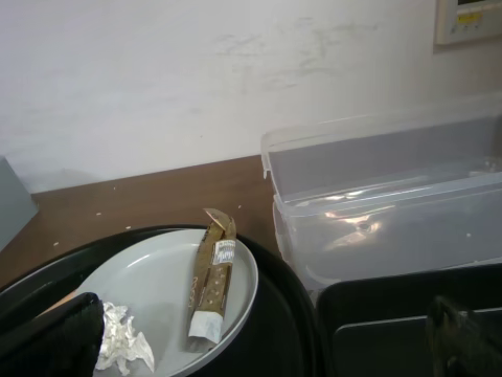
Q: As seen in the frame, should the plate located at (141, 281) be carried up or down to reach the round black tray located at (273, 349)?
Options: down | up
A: down
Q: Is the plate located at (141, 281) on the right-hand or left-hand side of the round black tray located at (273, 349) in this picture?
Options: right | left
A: left
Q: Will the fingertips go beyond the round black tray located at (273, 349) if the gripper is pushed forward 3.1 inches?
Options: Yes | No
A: No
